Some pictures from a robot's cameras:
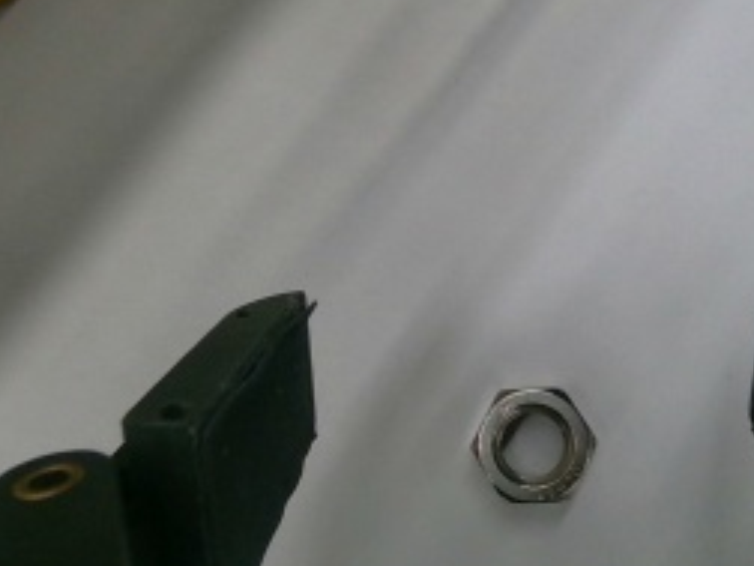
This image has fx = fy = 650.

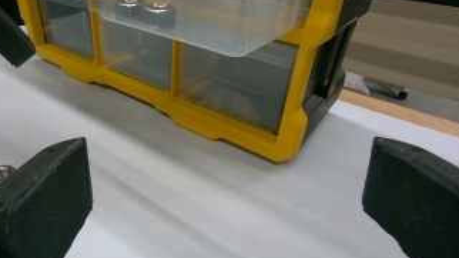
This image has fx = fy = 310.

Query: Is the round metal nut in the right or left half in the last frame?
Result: left
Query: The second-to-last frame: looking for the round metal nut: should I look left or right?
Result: right
